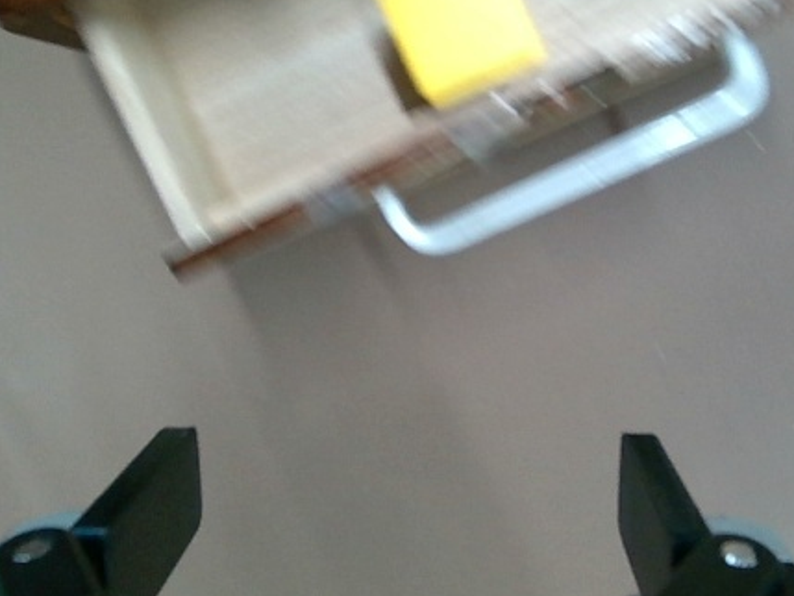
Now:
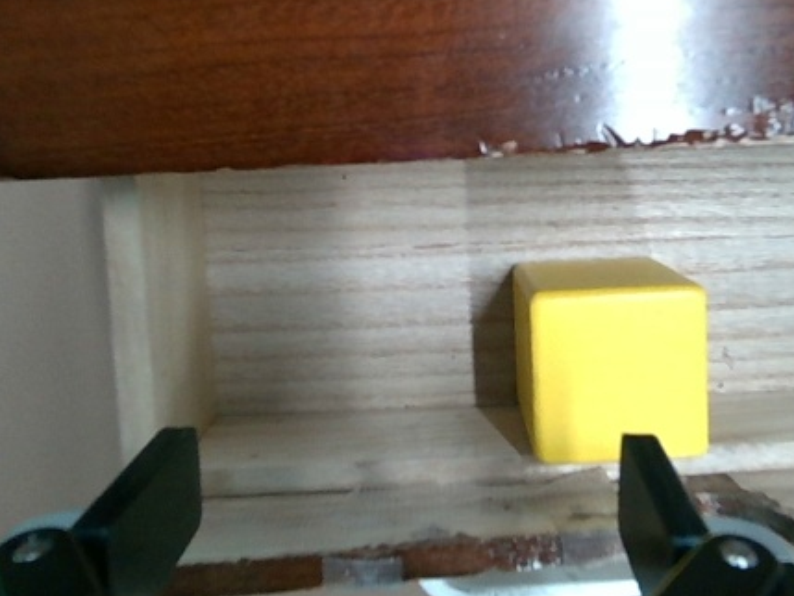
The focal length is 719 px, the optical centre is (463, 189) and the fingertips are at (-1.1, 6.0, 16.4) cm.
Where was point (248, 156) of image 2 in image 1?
out of view
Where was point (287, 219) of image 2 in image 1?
[227, 45]
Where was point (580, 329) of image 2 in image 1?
[418, 5]
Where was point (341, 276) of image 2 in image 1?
[282, 74]
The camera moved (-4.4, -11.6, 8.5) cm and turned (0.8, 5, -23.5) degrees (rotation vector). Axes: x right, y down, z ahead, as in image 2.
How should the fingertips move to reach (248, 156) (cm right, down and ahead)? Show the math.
In image 1: out of view, so can't triangulate
Depth by eye ≈ 15.3 cm
Right of the camera = (x - centre x) * depth / focal length = (248 - 463) * 15.3 / 719 = -4.6 cm
Down from the camera = (y - centre y) * depth / focal length = (156 - 189) * 15.3 / 719 = -0.7 cm
Offset = (right, down, depth) - fingertips = (-4.6, -0.7, 15.3) - (-1.1, 6.0, 16.4) = (-3.5, -6.7, -1.1) cm
Between the fingers? no
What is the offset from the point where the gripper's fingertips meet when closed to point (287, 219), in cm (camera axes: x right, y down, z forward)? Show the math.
In image 1: (227, 45)
Lens distortion: small
Corrected for the turn = (227, 45) rotated by (-0.8, -5, 23.5) degrees = (236, -46)
Parallax in y = -46 - 219 = -265 px
Pixels from centre = -46 - 189 = -235 px
Depth = (focal length * move down - pixels from centre * move ahead) / parallax = (719 * (-11.6) - (-235) * 8.5) / (-265) = (-8340.4 - (-1997.5)) / (-265) = -6342.9 / (-265) = 23.9 cm
Right of the camera = (x - centre x) * depth / focal length = (287 - 463) * 23.9 / 719 = -5.9 cm
Down from the camera = (y - centre y) * depth / focal length = (219 - 189) * 23.9 / 719 = 1.0 cm
Offset = (right, down, depth) - fingertips = (-5.9, 1.0, 23.9) - (-1.1, 6.0, 16.4) = (-4.8, -5.0, 7.5) cm
Between the fingers? no
